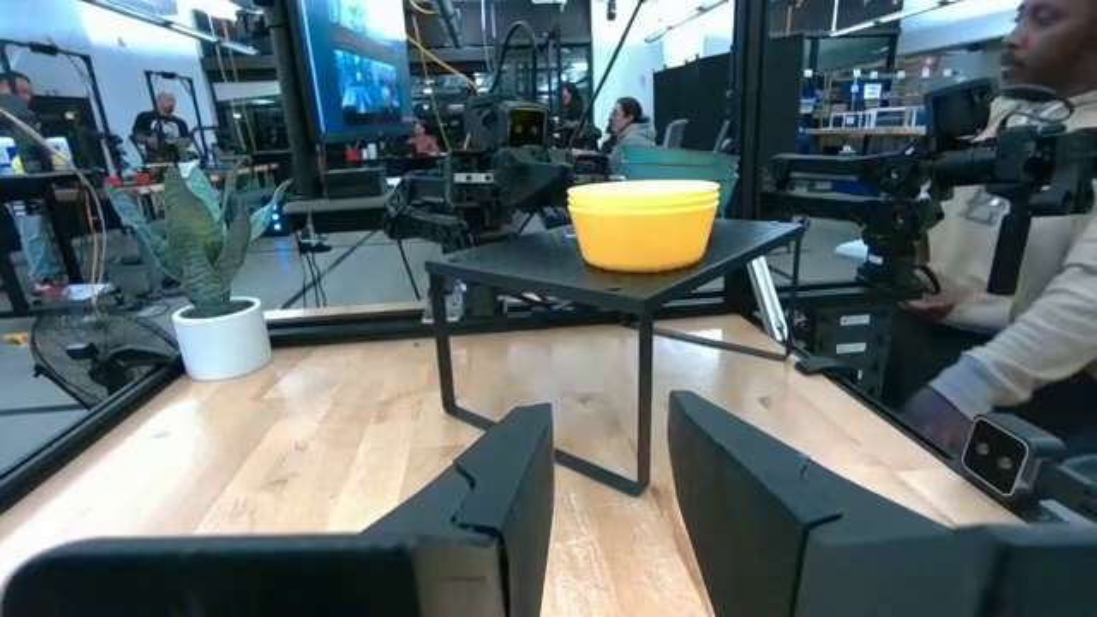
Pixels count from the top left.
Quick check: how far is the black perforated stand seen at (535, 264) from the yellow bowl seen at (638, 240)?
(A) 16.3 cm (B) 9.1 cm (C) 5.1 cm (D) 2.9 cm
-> B
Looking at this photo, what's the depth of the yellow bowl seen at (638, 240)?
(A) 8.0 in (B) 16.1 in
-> B
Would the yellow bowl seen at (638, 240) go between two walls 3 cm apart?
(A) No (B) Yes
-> A
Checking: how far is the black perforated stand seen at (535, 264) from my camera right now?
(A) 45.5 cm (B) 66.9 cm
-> A
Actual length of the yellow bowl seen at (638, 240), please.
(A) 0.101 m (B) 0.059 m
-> A
